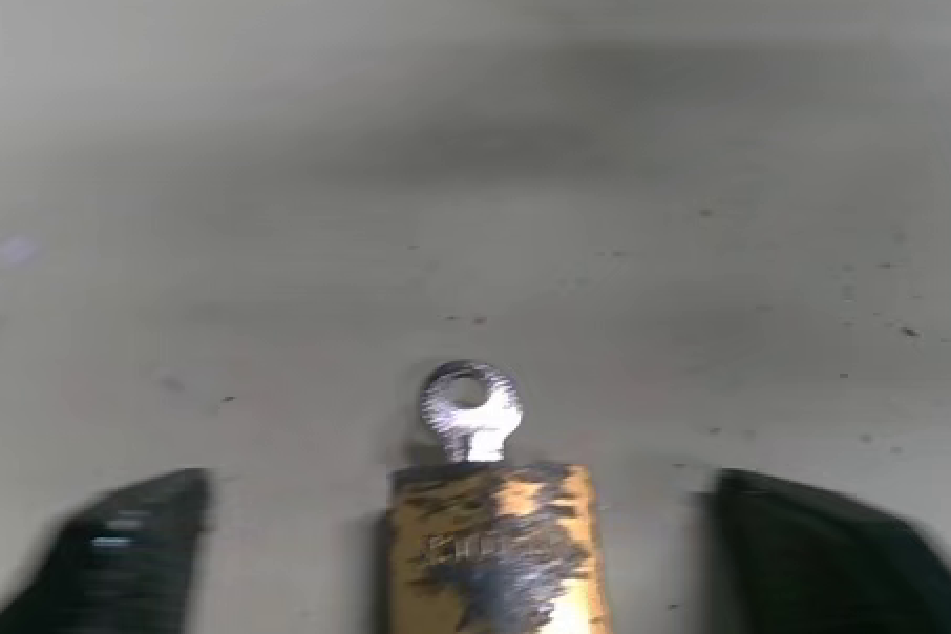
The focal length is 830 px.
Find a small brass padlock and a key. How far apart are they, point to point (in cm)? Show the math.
Small brass padlock: pixel (498, 567), depth: about 8.6 cm
Key: pixel (469, 408), depth: about 10.4 cm
Difference in the image plane: about 1.7 cm
Depth difference = 10.4 - 8.6 = 1.8 cm
Distance = sqrt(difference in the image plane^2 + depth difference^2) = sqrt(1.7^2 + 1.8^2) = 2.5 cm
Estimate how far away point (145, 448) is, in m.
0.104
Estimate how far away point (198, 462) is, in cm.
10.3
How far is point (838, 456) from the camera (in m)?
0.100
